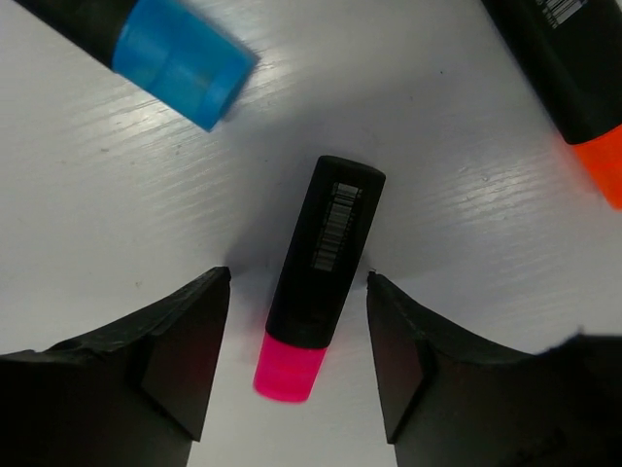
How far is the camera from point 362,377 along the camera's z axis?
0.18 metres

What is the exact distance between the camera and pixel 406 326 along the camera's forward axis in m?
0.09

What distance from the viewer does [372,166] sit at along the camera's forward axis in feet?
0.44

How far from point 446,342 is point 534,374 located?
38 mm

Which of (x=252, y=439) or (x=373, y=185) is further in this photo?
(x=252, y=439)

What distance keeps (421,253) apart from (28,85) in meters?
0.15

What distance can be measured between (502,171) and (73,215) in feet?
0.52

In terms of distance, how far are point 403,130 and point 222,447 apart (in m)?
0.18

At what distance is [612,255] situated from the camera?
0.487 feet

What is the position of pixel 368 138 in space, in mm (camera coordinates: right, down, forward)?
(20, -34, 130)

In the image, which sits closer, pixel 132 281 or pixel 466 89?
pixel 466 89

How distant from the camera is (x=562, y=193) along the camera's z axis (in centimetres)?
13.7

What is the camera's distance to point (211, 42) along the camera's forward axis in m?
0.11

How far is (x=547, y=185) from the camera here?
5.36 inches

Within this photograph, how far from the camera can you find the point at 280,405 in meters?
0.19

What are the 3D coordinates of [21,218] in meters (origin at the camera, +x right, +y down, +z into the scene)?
(-0.111, -0.007, 0.145)

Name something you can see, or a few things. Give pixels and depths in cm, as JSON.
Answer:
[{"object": "pink-ended black highlighter", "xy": [326, 263], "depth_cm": 13.7}, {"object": "blue-ended highlighter", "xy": [175, 58], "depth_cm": 10.6}]
